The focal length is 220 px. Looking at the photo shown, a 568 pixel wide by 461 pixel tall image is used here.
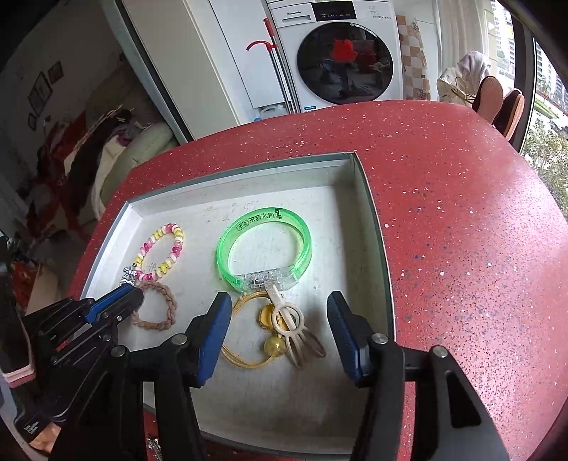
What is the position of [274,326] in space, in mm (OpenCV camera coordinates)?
(-2, 51, 125)

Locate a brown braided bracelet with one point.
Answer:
[156,305]

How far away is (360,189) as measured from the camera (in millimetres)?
162

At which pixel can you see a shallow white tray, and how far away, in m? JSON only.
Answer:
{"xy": [370, 220], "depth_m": 0.136}

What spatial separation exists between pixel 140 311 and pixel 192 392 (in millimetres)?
98

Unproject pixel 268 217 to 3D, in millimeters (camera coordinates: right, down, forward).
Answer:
(-8, -21, 188)

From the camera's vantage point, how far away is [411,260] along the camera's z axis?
0.459 ft

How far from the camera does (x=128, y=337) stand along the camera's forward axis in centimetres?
16.1

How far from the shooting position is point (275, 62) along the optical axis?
70.3 centimetres

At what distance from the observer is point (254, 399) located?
0.371 feet

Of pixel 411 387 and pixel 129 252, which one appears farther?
pixel 129 252

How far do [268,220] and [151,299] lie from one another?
0.444 feet

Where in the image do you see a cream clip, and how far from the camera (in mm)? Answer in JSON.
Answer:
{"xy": [294, 326], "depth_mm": 127}

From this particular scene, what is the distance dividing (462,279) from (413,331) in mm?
58

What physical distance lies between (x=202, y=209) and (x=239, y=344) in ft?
0.508

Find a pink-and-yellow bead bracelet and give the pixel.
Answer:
(163, 252)

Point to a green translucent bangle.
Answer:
(265, 245)

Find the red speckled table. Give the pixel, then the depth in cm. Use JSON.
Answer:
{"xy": [461, 231], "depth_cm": 13.7}

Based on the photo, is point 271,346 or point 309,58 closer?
point 271,346

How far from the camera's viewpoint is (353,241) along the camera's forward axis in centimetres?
16.0

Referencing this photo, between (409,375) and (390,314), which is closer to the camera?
(409,375)

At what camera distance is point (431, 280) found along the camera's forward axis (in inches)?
4.98

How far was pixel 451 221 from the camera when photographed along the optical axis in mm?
145
